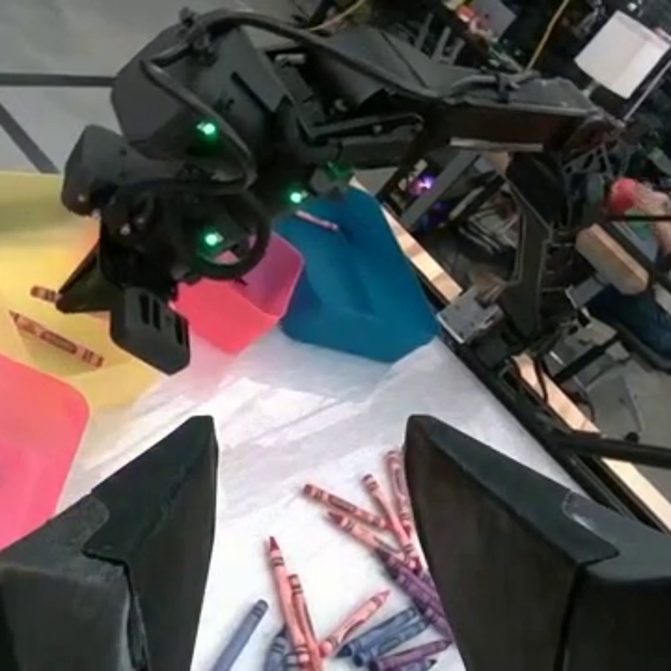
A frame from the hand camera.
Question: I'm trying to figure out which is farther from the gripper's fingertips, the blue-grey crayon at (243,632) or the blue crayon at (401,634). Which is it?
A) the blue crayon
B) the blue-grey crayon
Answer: A

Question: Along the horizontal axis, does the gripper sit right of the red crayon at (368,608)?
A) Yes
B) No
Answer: B

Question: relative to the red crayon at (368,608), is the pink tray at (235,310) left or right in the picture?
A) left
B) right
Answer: A

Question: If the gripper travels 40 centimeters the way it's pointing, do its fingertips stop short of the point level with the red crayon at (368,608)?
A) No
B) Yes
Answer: A

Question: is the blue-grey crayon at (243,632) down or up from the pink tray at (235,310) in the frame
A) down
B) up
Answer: A

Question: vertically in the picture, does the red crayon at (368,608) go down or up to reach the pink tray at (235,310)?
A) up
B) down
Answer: A

